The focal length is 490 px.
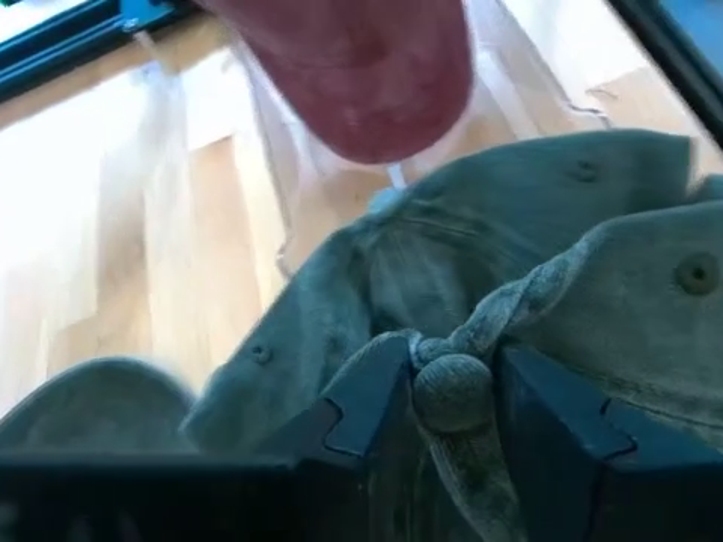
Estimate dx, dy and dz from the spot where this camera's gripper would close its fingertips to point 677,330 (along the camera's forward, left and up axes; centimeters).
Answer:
(0.2, -5.5, 0.6)

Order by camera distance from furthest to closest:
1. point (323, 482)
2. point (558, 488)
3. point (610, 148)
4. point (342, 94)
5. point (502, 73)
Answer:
point (502, 73) > point (342, 94) > point (610, 148) > point (558, 488) > point (323, 482)

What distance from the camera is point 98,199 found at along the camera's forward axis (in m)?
0.47

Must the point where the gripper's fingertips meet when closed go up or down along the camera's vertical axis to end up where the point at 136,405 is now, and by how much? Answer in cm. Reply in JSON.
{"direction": "down", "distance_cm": 7.2}

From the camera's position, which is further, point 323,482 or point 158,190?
point 158,190

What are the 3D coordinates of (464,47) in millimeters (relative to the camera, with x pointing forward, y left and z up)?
(348, -75, 162)

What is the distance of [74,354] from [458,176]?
36.7cm

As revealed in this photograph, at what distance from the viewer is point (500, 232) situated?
0.16 m

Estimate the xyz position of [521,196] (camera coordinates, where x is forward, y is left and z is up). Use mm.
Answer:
(157, -53, 25)

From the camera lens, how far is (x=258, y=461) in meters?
0.04

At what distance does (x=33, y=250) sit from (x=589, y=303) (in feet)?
1.67

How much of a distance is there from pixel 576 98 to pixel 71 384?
1.342 feet

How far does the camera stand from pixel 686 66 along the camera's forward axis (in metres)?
0.32

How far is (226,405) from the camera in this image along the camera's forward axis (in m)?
0.16

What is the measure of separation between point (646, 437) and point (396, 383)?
1.49 inches

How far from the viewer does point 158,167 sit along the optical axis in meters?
0.47

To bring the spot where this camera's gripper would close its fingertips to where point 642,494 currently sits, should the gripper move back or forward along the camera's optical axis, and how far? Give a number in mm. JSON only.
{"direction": "back", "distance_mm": 60}

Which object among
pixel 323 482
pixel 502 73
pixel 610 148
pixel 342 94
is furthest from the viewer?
pixel 502 73

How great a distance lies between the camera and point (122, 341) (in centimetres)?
39.6

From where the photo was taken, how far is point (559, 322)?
108 millimetres

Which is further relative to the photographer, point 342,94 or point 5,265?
point 5,265

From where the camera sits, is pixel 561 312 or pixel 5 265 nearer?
pixel 561 312

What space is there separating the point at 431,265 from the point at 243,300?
23.6cm

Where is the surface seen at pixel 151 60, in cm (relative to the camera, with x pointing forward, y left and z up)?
(53.9, 22.1, 22.2)

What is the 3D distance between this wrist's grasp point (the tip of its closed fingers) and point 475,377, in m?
0.02

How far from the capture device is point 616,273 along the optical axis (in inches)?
4.30

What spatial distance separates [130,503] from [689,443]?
0.06m
